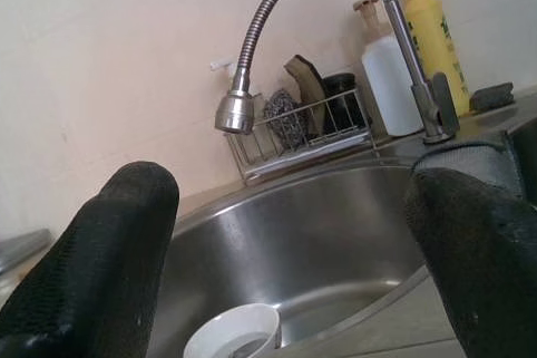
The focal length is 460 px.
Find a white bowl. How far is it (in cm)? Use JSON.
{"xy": [232, 337], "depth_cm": 54.2}
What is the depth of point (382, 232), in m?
0.537
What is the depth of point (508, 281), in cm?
6.7
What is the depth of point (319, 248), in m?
0.586
